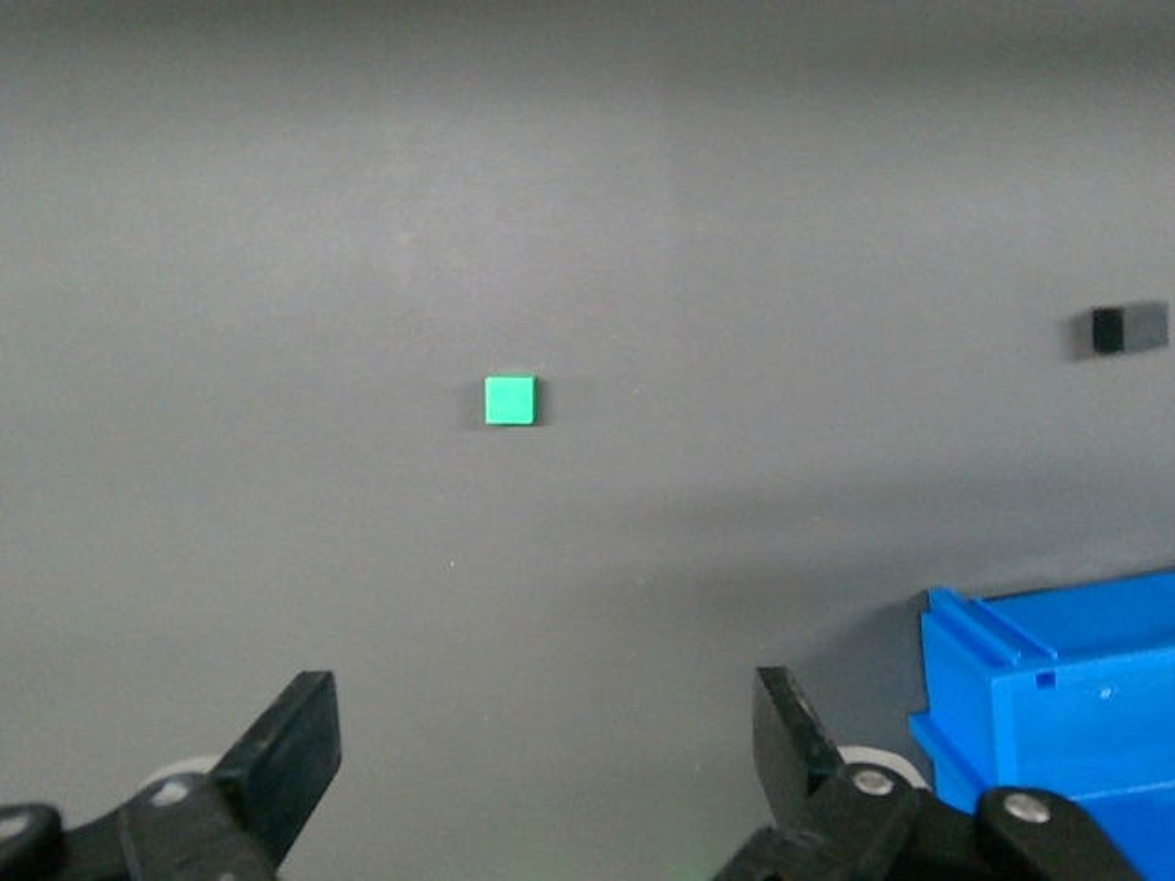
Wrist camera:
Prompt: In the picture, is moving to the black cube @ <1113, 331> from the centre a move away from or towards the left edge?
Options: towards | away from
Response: away from

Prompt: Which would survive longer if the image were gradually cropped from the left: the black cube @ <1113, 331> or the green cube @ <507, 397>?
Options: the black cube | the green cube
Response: the black cube

